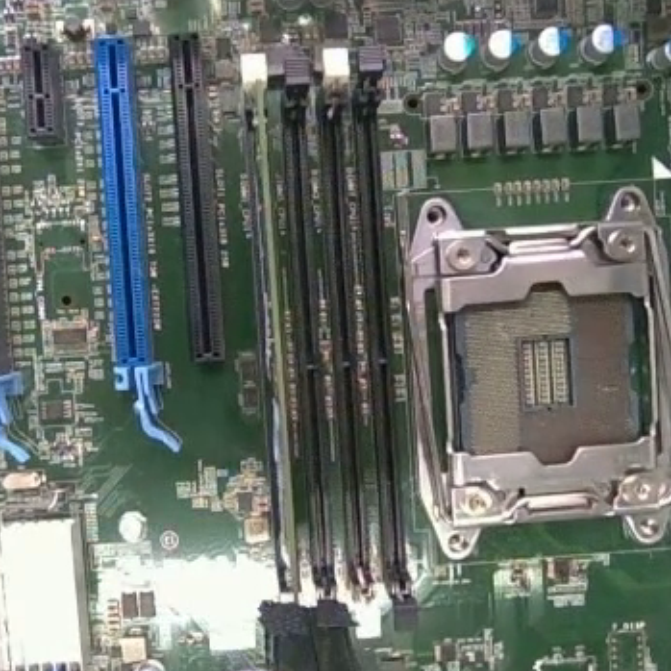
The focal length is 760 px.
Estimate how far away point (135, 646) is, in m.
0.22
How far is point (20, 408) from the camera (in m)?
0.22
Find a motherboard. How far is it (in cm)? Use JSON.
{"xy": [264, 241], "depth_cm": 21.6}
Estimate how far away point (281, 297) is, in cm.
21.6
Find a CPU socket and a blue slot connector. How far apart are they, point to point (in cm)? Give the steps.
CPU socket: pixel (554, 410), depth ~ 21.6 cm
Blue slot connector: pixel (137, 368), depth ~ 20.5 cm
Offset in the image plane ~ 11.8 cm
Depth offset = 21.6 - 20.5 = 1.1 cm
Straight-line distance = sqrt(offset in the image plane**2 + depth offset**2) = sqrt(11.8**2 + 1.1**2) = 11.9 cm
